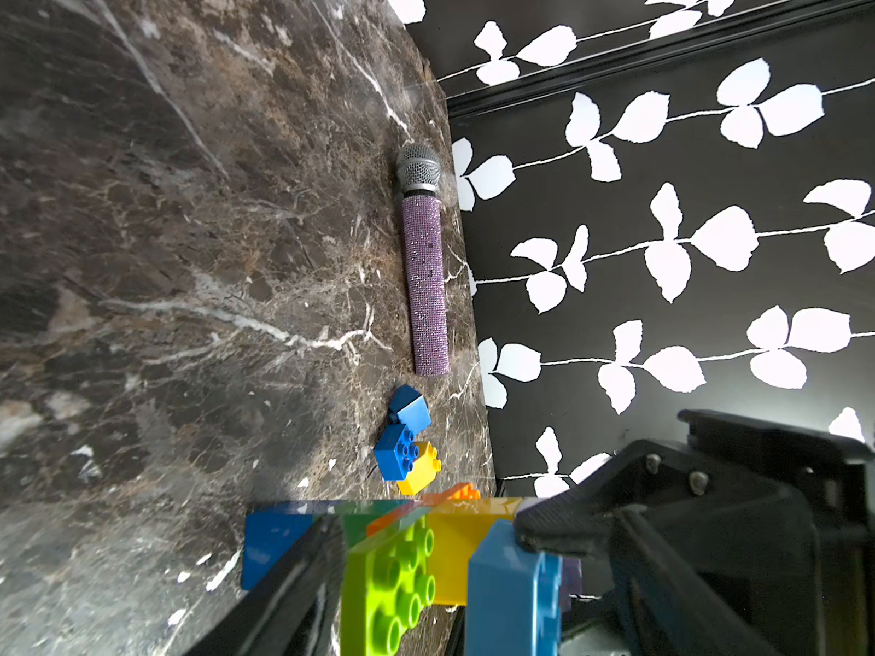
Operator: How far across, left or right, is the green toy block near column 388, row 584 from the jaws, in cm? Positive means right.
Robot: -2.6
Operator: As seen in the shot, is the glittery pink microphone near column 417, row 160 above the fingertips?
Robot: yes
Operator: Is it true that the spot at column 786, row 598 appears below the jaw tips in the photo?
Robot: yes
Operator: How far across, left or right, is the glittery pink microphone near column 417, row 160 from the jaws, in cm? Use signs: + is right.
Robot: -5.8
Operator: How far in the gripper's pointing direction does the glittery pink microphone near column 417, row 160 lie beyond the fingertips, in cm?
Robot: 36.0
